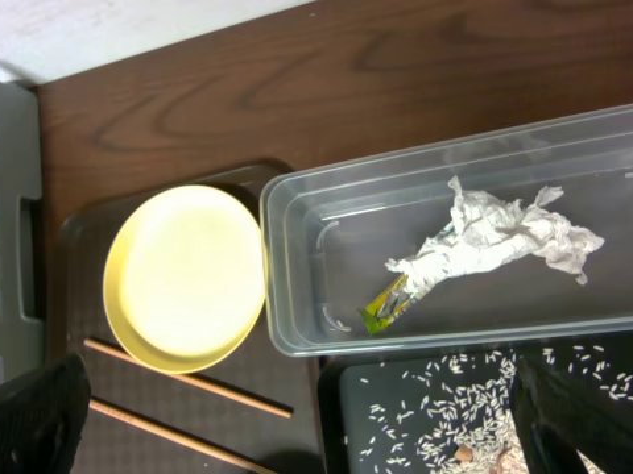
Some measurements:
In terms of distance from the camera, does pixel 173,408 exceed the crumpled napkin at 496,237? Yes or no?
yes
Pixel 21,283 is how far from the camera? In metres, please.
0.457 m
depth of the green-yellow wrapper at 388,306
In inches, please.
13.4 in
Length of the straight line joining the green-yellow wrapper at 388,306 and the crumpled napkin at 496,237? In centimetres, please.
9.5 cm
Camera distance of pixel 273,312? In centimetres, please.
30.0 cm
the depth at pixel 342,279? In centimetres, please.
39.0 cm
